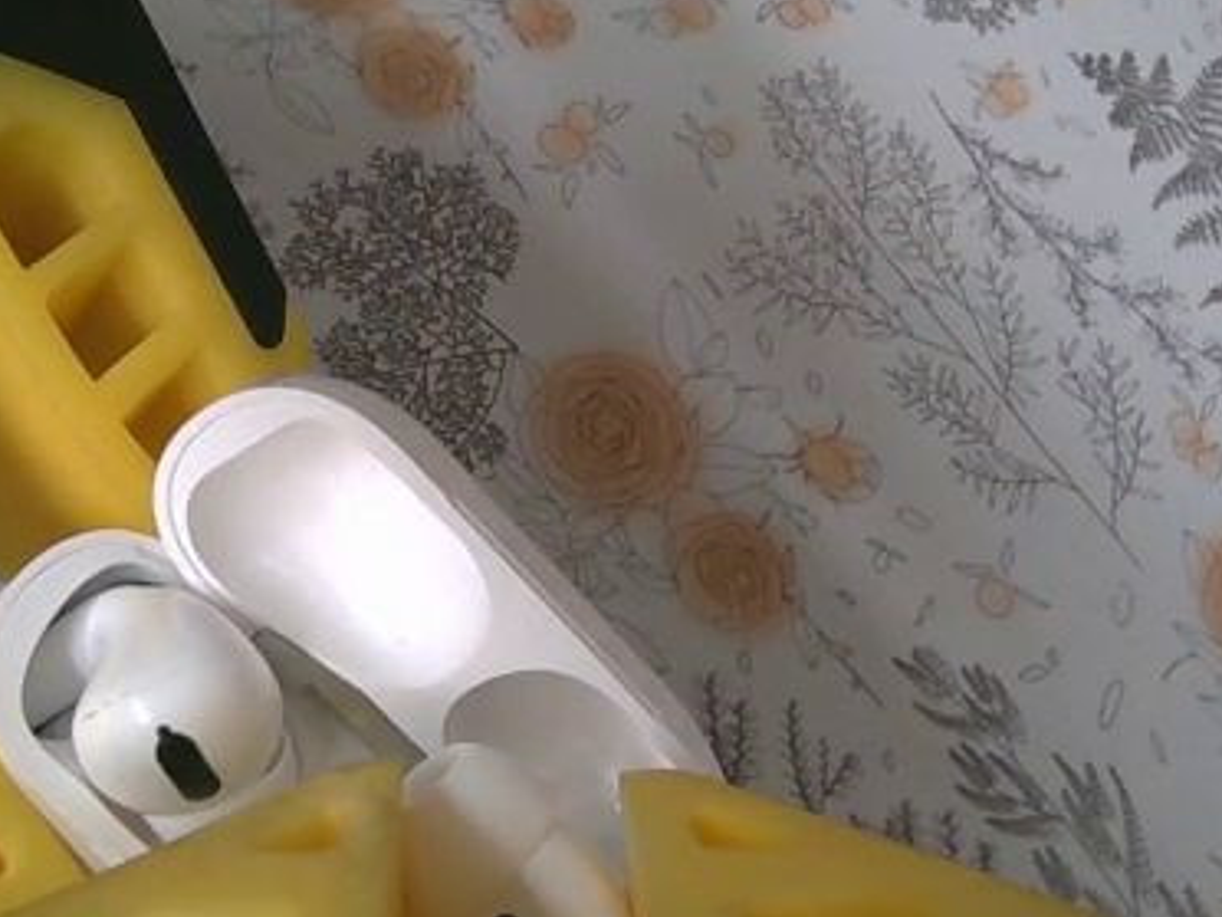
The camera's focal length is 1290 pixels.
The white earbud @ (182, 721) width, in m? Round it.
0.02 m
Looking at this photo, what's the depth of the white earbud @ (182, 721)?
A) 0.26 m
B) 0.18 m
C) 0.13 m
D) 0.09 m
D
